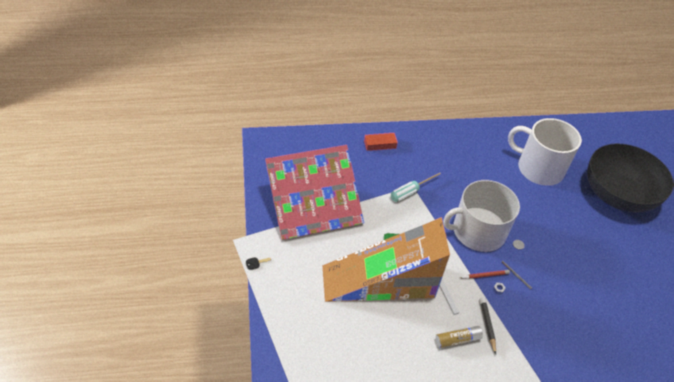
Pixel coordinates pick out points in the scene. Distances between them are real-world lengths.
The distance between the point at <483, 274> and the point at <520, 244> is 4.1 inches.
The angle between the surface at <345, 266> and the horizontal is 34 degrees.
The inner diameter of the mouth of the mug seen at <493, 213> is 3.7 inches.
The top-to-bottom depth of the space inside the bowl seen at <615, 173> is 2.0 inches.
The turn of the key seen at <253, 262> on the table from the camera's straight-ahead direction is 66 degrees.
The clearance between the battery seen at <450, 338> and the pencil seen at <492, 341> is 0.5 inches.
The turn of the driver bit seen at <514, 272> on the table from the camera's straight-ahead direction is 41 degrees.
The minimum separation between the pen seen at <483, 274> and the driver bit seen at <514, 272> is 0.2 inches.
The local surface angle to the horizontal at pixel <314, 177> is 31 degrees.
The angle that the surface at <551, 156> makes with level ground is 90 degrees.
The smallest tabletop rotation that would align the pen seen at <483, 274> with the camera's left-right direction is 10 degrees.
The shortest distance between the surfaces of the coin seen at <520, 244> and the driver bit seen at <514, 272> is 1.6 inches.
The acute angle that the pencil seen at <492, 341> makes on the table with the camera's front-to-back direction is 8 degrees.
